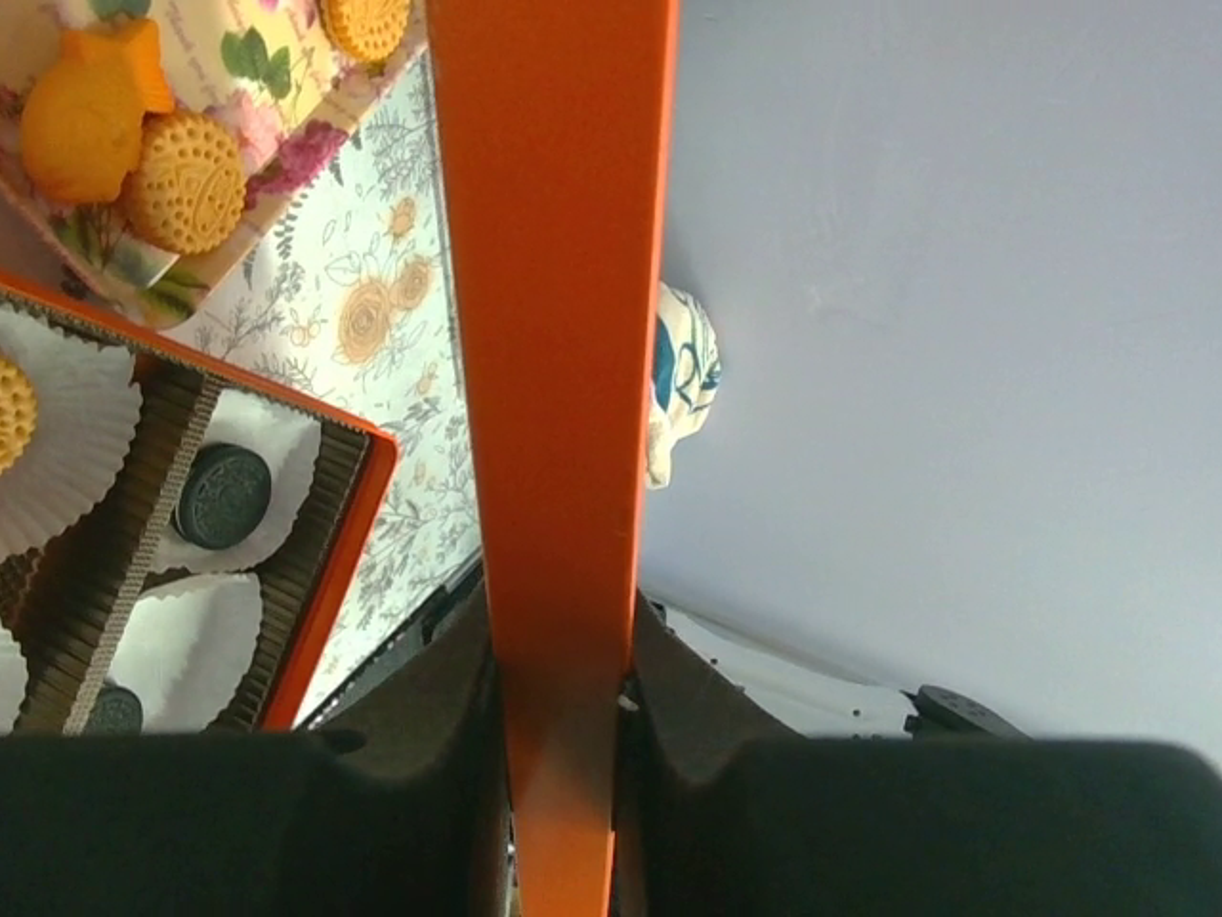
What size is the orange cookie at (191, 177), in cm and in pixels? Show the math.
Actual size ≈ 4.7 cm
Endpoints: (164, 247), (213, 120)
Apparent size = √((213 − 164)² + (247 − 120)²) = 136 px
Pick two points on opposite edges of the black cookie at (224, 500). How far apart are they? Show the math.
Actual size ≈ 4.6 cm
Endpoints: (206, 547), (244, 449)
Apparent size = √((244 − 206)² + (547 − 449)²) = 105 px
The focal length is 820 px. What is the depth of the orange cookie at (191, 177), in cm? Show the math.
Distance = focal length × actual size / apparent size = 820 × 4.7 / 136 = 28.3 cm
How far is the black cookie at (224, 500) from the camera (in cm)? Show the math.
Distance = focal length × actual size / apparent size = 820 × 4.6 / 105 = 35.9 cm
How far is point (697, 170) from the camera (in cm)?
74.4
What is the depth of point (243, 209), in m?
0.316
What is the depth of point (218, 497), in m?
0.348
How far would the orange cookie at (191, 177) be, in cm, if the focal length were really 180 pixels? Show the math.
Distance = focal length × actual size / apparent size = 180 × 4.7 / 136 = 6.2 cm
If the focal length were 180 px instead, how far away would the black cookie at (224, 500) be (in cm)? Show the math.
Distance = focal length × actual size / apparent size = 180 × 4.6 / 105 = 7.9 cm
